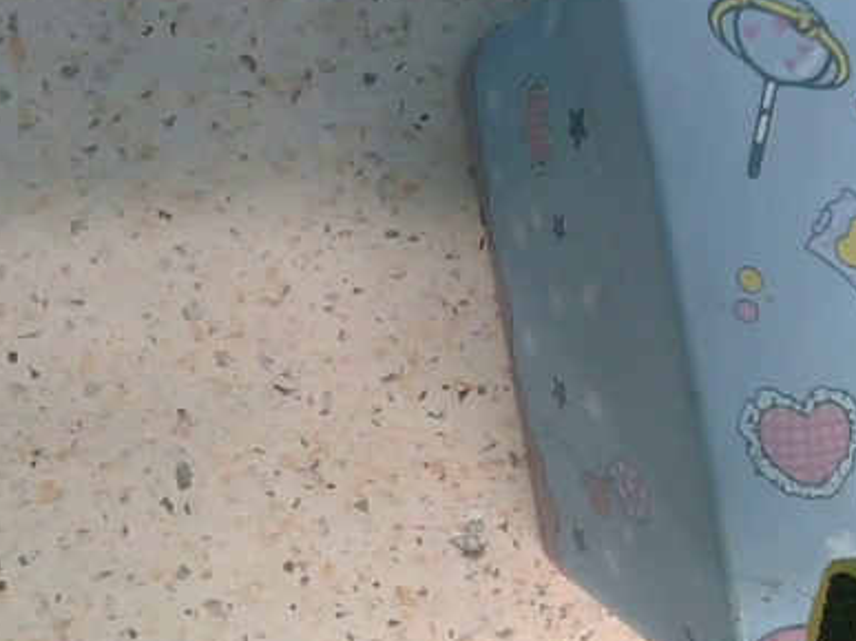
Do we move right or left to line up with the pale lavender cartoon-printed tin at [777, 142]? Answer: Right, as far as I can tell.
In the gripper's own coordinates, how far up or down is the pale lavender cartoon-printed tin at [777, 142] from its approach axis? Answer: A correction of 1.4 inches up.
Along the gripper's pointing direction, would the pale lavender cartoon-printed tin at [777, 142] lie beyond a 3.7 inches advance? Answer: no
